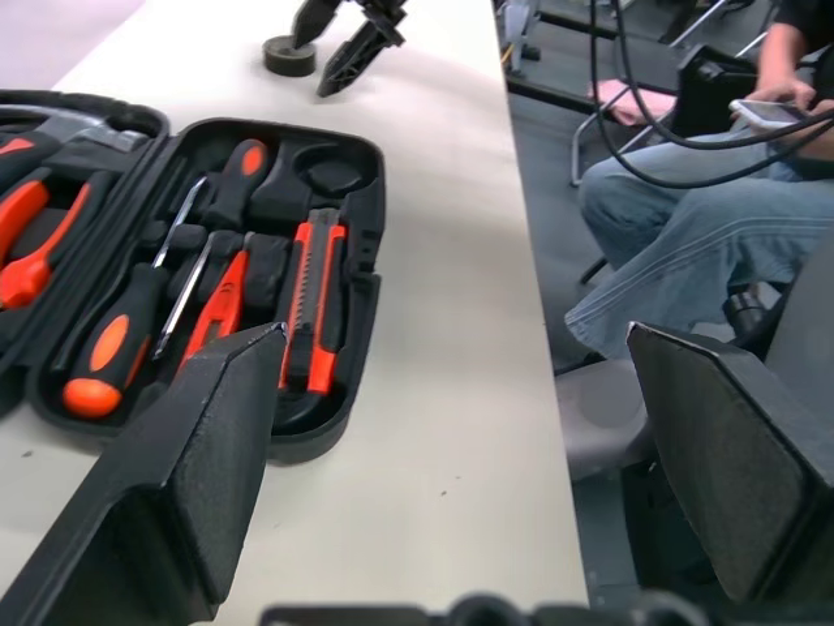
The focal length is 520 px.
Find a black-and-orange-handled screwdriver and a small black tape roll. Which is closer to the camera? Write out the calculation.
Black-and-orange-handled screwdriver: at (111, 357), depth ≈ 22.6 cm
Small black tape roll: at (284, 59), depth ≈ 42.9 cm
Depths: 22.6 < 42.9
Closer to the camera: black-and-orange-handled screwdriver
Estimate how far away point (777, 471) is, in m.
0.063
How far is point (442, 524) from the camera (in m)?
0.220
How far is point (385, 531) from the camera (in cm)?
21.6
